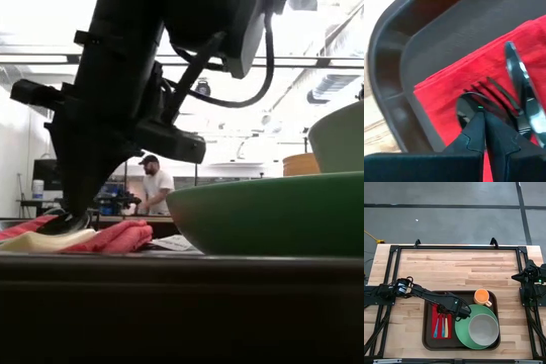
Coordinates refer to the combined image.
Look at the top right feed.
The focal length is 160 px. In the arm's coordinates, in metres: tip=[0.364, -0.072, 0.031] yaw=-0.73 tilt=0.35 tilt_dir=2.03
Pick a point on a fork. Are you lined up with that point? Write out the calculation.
Fork: at (524, 123)
Spot straight below the gripper: (491, 113)
Offset right in the picture ≈ 0.024 m
Offset up in the picture ≈ -0.006 m
Picture right, in the arm's axes = (cos(yaw), sin(yaw)) = (cos(-0.73), sin(-0.73)) = (0.745, -0.667)
Picture up, in the arm's axes = (-sin(yaw), cos(yaw)) = (0.667, 0.745)
Move = offset right * picture right + offset up * picture up = 0.024 * (0.745, -0.667) + (-0.006) * (0.667, 0.745) = (0.014, -0.020) m
New position = tip + move = (0.364, -0.072) + (0.014, -0.020) = (0.378, -0.092) m
Length of the move = sqrt(0.014^2 + (-0.020)^2) = 0.024 m
Lined up (within 0.02 m)? 0.024 >= 0.02, so no
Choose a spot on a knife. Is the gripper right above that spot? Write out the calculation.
Knife: at (526, 103)
Spot straight below the gripper: (491, 113)
Offset right in the picture ≈ 0.024 m
Offset up in the picture ≈ 0.009 m
Picture right, in the arm's axes = (cos(yaw), sin(yaw)) = (cos(-0.73), sin(-0.73)) = (0.745, -0.667)
Picture up, in the arm's axes = (-sin(yaw), cos(yaw)) = (0.667, 0.745)
Move = offset right * picture right + offset up * picture up = 0.024 * (0.745, -0.667) + 0.009 * (0.667, 0.745) = (0.024, -0.009) m
New position = tip + move = (0.364, -0.072) + (0.024, -0.009) = (0.388, -0.081) m
Length of the move = sqrt(0.024^2 + (-0.009)^2) = 0.026 m
Lined up (within 0.02 m)? 0.026 >= 0.02, so no
